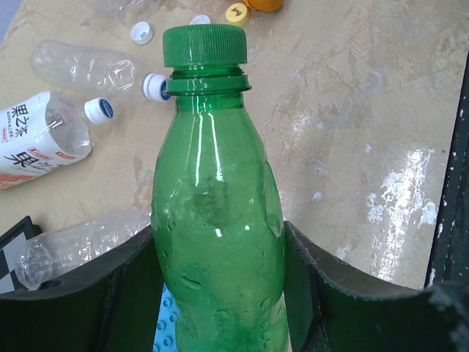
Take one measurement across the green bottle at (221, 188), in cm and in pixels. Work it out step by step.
Actual size ≈ 4.7 cm
Endpoints: (153, 194), (275, 184)
Size in the image = sqrt((275 - 153)^2 + (194 - 184)^2) = 122 px
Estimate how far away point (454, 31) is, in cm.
29.2
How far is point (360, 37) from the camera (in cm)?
31.9
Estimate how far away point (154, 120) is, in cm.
36.9
